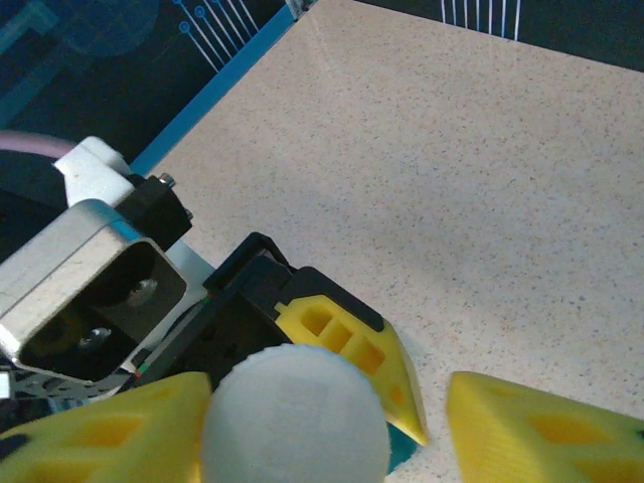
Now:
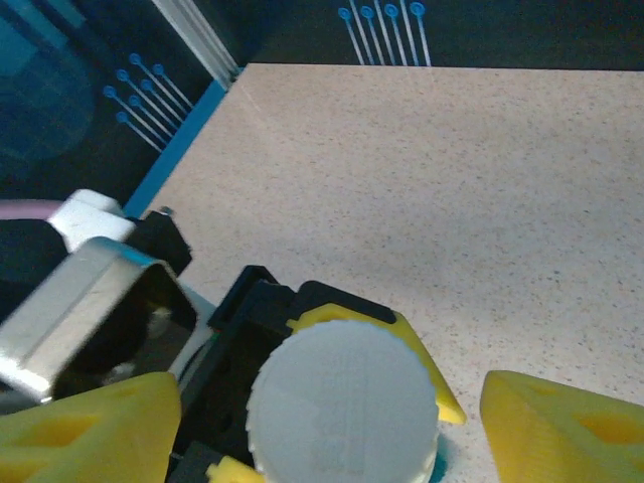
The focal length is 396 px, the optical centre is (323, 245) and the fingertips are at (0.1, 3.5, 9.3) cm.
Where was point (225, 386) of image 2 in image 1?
[208, 350]
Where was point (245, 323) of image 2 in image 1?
[236, 295]
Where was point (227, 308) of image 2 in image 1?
[222, 275]
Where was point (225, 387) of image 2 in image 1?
[208, 350]
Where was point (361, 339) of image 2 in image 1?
[324, 376]
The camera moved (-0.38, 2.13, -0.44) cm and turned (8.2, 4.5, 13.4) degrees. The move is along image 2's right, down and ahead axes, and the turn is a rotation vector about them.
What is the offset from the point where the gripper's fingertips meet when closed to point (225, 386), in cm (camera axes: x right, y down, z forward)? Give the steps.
Match in image 1: (208, 350)
Lens distortion: small
Corrected for the turn = (208, 350) rotated by (-8.2, -4.5, -13.4) degrees = (203, 447)
Disparity in y = 447 − 386 = 61 px
Pixels from centre = 447 − 245 = 202 px
Depth = (focal length × move down − pixels from centre × move ahead) / disparity = (396 × 2.13 − 202 × (-0.44)) / 61 = (843.48 − (-88.88)) / 61 = 932.36 / 61 = 15.3 cm
Right of the camera = (x − centre x) × depth / focal length = (225 − 323) × 15.3 / 396 = -3.8 cm
Down from the camera = (y − centre y) × depth / focal length = (386 − 245) × 15.3 / 396 = 5.4 cm
From the fingertips = (right, down, depth) − fingertips = (-3.8, 5.4, 15.3) − (0.1, 3.5, 9.3) = (-3.9, 1.9, 6.0) cm
Between the fingers? no
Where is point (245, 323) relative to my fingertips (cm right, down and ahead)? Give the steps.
Match in image 1: (236, 295)
Lens distortion: small
Corrected for the turn = (236, 295) rotated by (-8.2, -4.5, -13.4) degrees = (221, 379)
Disparity in y = 379 − 323 = 56 px
Pixels from centre = 379 − 245 = 134 px
Depth = (focal length × move down − pixels from centre × move ahead) / disparity = (396 × 2.13 − 134 × (-0.44)) / 56 = (843.48 − (-58.96)) / 56 = 902.44 / 56 = 16.1 cm
Right of the camera = (x − centre x) × depth / focal length = (245 − 323) × 16.1 / 396 = -3.2 cm
Down from the camera = (y − centre y) × depth / focal length = (323 − 245) × 16.1 / 396 = 3.2 cm
From the fingertips = (right, down, depth) − fingertips = (-3.2, 3.2, 16.1) − (0.1, 3.5, 9.3) = (-3.3, -0.3, 6.8) cm
Between the fingers? no
